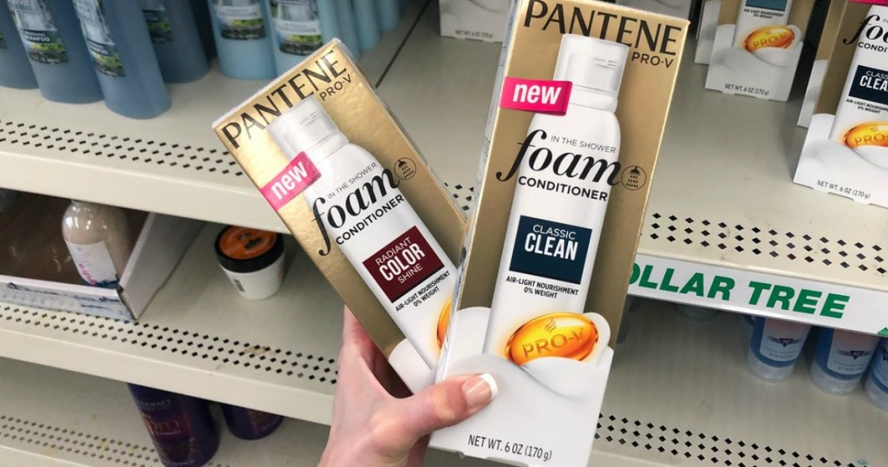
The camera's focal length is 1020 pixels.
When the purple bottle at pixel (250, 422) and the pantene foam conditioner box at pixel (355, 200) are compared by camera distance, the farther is the purple bottle.
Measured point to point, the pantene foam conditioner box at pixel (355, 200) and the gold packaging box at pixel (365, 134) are 31mm apart.
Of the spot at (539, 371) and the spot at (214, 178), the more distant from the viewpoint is the spot at (214, 178).
